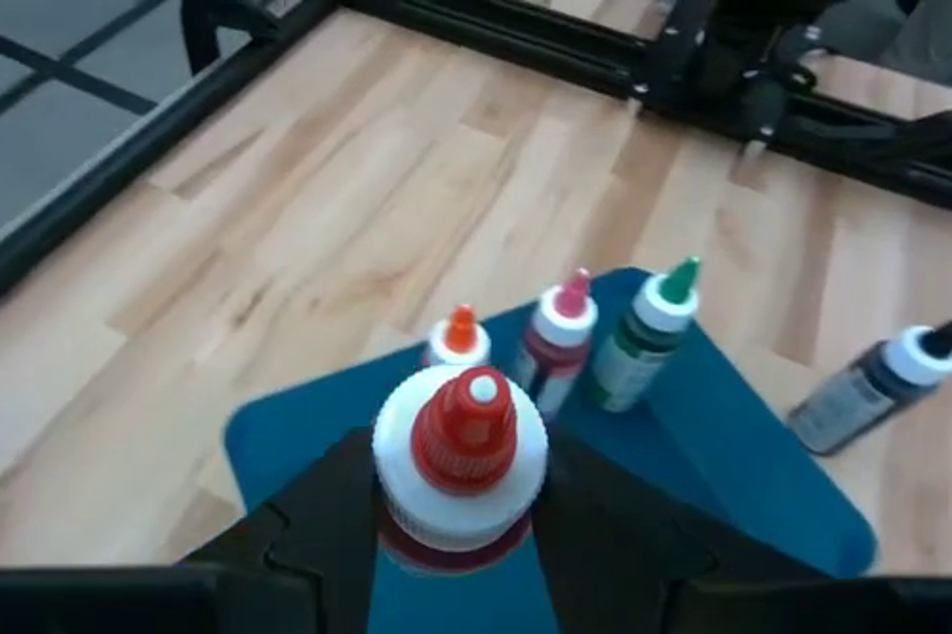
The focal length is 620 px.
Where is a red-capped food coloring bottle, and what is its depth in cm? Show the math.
Pixel: (555, 353)
Edges: (529, 329), (589, 353)
Size in the image = √((589 − 529)² + (353 − 329)²) = 65 px
Real size ≈ 3.3 cm
Distance from the camera = focal length × real size / size in the image = 620 × 3.3 / 65 = 31.5 cm
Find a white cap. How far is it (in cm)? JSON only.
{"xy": [918, 368], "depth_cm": 29.7}
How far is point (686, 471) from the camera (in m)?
0.359
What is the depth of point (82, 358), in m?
0.382
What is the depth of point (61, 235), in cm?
43.1
